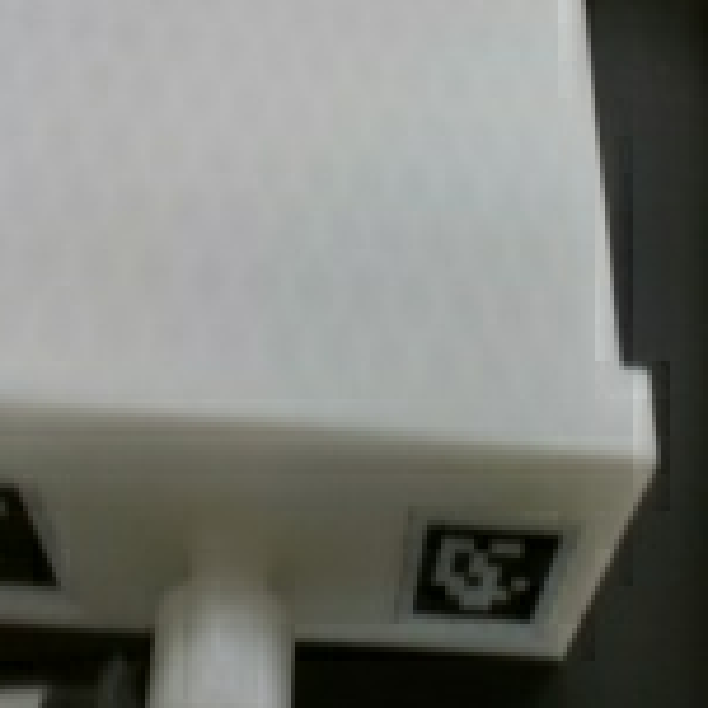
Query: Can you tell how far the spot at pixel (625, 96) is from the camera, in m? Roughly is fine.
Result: 0.16 meters.
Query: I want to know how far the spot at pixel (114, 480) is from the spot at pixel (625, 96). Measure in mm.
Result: About 121 millimeters.
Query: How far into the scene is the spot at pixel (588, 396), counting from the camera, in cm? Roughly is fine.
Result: It's 9 centimeters away.
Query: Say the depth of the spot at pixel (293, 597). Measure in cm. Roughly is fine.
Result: The spot at pixel (293, 597) sits about 12 centimeters away.
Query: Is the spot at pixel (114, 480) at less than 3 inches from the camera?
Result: no
